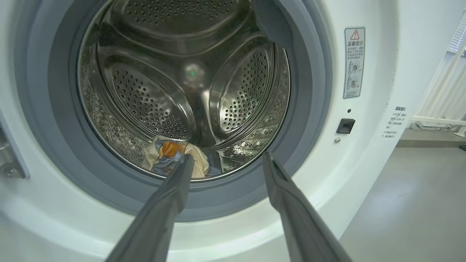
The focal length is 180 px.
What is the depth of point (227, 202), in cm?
24.6
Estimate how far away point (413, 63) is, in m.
0.179
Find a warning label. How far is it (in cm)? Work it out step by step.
Position in the image: (354, 61)
Endpoints: (353, 97), (355, 27)
Size in the image = √((355 - 353)² + (97 - 27)²) = 70 px
True size ≈ 7.4 cm
Distance = focal length × true size / size in the image = 180 × 7.4 / 70 = 19.0 cm
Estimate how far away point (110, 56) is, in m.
0.373
